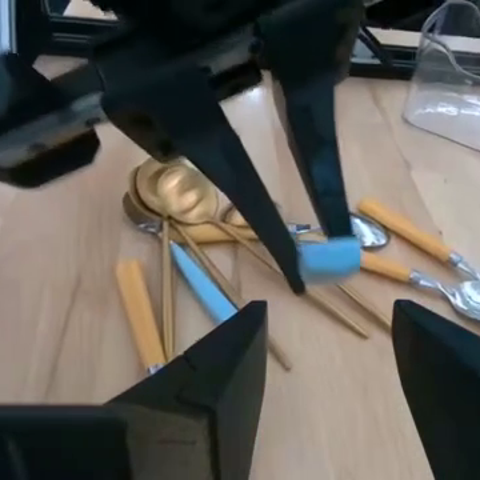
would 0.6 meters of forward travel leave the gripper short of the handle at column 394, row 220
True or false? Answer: false
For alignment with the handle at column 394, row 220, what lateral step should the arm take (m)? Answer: 0.084 to the right
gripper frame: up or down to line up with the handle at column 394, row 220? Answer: down
